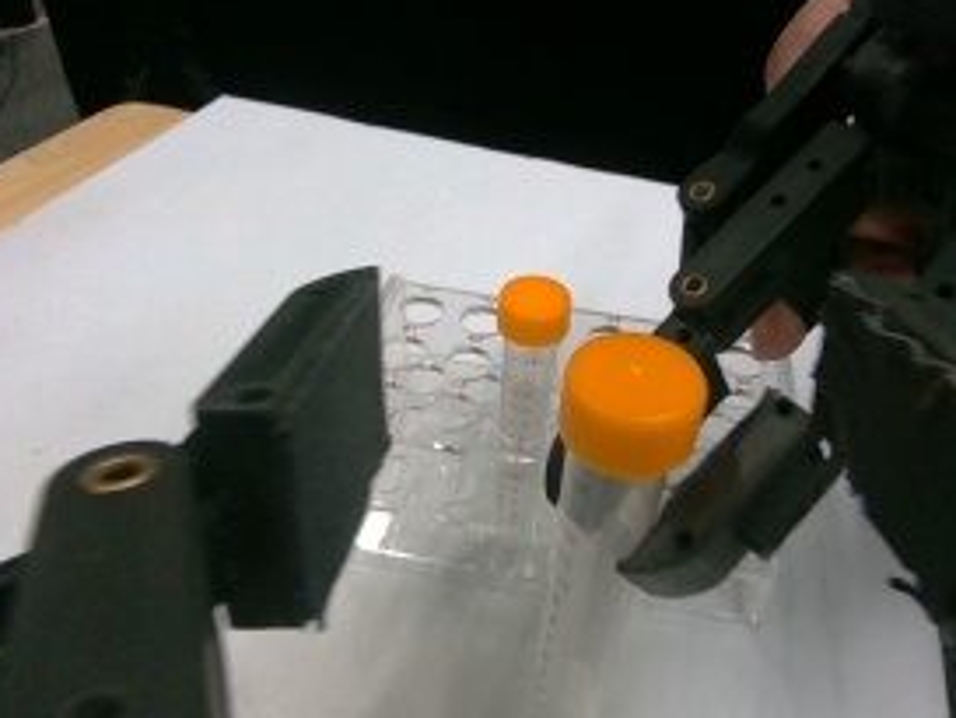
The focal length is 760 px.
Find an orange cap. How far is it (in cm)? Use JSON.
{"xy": [632, 411], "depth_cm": 10.7}
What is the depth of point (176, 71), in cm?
142.0
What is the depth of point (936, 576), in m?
0.076
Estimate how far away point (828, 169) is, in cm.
15.2
